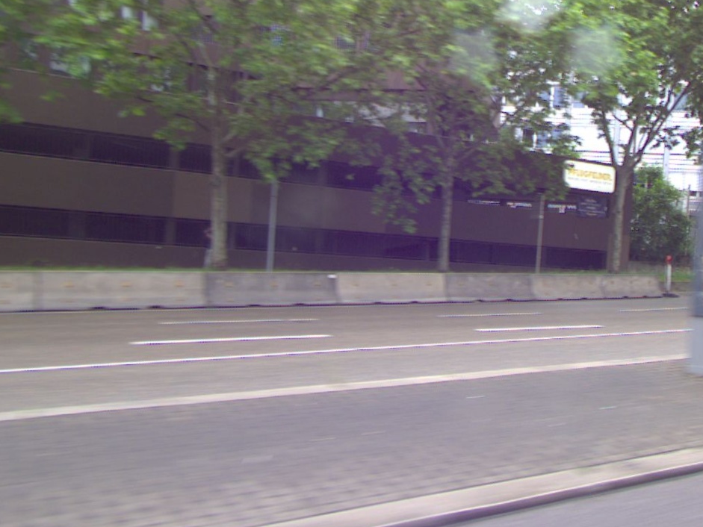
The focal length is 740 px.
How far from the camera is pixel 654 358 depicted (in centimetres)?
837

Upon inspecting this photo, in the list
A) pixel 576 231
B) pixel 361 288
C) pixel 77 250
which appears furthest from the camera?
pixel 576 231

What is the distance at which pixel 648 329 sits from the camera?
1260 centimetres

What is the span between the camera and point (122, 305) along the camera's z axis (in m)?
16.1

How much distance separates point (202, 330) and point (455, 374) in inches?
234

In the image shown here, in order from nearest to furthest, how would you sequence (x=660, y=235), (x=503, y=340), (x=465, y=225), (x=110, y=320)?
(x=503, y=340) < (x=110, y=320) < (x=465, y=225) < (x=660, y=235)

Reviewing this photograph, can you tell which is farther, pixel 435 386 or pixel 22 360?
pixel 22 360

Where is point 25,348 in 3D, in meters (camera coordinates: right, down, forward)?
(-3.99, 1.01, 9.51)

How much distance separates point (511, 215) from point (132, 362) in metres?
27.1

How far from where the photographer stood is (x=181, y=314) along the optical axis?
14.2 metres

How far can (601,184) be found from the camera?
3555 cm

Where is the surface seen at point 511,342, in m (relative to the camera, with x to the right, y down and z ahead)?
(2.33, 1.10, 10.47)

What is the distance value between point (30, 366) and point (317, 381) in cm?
346

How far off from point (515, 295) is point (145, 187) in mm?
13493

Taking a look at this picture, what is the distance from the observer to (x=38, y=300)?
16.0 meters

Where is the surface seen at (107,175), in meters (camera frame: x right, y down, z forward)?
(-8.27, -2.93, 26.10)

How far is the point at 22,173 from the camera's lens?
25.0 metres

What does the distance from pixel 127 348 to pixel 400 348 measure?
3452 millimetres

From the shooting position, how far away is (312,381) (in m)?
6.66

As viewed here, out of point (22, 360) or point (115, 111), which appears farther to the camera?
point (115, 111)

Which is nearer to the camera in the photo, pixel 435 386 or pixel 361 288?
pixel 435 386

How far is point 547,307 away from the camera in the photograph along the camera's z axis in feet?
57.7

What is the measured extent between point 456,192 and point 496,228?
578cm
